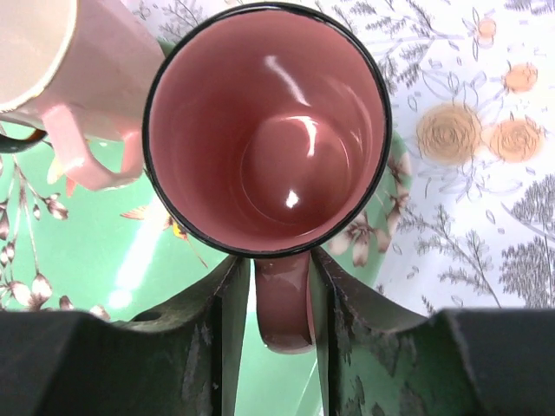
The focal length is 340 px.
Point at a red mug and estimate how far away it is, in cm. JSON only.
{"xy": [266, 120], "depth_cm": 15.4}
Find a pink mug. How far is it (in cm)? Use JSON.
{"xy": [80, 62], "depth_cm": 13.9}
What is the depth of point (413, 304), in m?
0.22
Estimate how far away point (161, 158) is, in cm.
12.1
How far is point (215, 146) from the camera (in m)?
0.14
